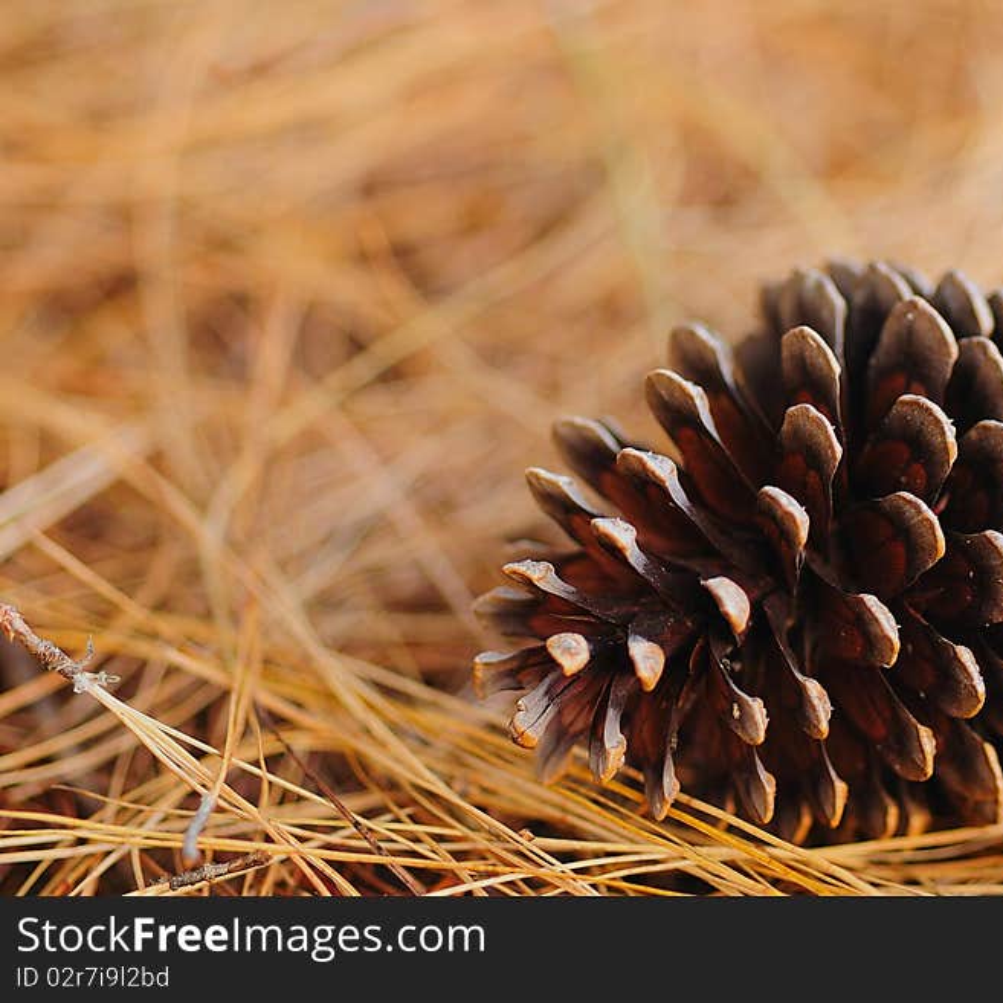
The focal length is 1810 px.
the brown pine cone seen at (896,561) ↔ the small twig seen at (214,870) distance: 8.6 centimetres
shallower of the spot at pixel (38,475) and the spot at pixel (828,754): the spot at pixel (828,754)
the brown pine cone seen at (896,561) camera range: 20.7 centimetres
the small twig seen at (214,870) depth from viewpoint: 20.7 centimetres
the spot at pixel (689,635)–the spot at pixel (655,585) distance: 0.7 centimetres
range the spot at pixel (38,475) to the spot at pixel (828,754): 12.9 centimetres
lens-to-spot at pixel (655,585) distance: 20.6 centimetres
estimated depth of the spot at pixel (689,635): 20.8 centimetres
